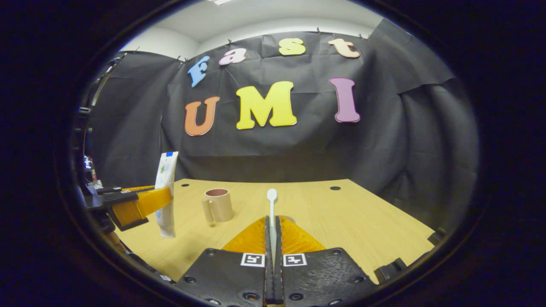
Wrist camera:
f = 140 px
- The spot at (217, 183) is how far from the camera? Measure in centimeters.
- About 80.0 cm.
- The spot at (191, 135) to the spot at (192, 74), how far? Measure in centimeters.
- About 67.4 cm.
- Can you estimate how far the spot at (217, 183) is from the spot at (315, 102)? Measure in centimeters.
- About 79.7 cm.
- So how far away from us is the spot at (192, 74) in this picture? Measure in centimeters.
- About 83.0 cm.
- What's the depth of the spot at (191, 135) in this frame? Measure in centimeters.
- About 85.7 cm.
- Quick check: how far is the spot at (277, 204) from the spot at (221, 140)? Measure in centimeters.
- About 57.4 cm.
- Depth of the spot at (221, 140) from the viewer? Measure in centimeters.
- About 81.5 cm.
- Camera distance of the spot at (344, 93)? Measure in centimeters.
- About 59.4 cm.
